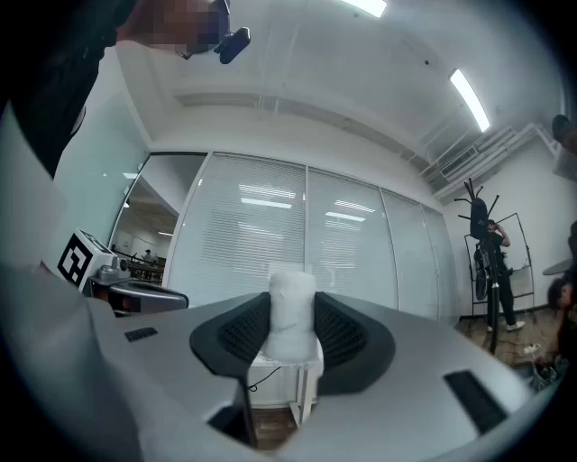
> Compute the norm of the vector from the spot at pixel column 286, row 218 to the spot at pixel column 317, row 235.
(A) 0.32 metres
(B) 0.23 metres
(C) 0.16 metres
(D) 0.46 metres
A
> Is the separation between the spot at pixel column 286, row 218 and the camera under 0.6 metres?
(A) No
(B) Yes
A
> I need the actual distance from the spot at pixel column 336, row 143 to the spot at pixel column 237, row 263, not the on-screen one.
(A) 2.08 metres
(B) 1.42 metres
A
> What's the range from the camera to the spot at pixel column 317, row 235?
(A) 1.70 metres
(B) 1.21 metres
B
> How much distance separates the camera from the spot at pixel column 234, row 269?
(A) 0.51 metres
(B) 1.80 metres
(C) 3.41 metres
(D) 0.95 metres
D
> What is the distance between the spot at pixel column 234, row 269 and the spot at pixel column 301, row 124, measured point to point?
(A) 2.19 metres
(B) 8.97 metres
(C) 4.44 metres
A
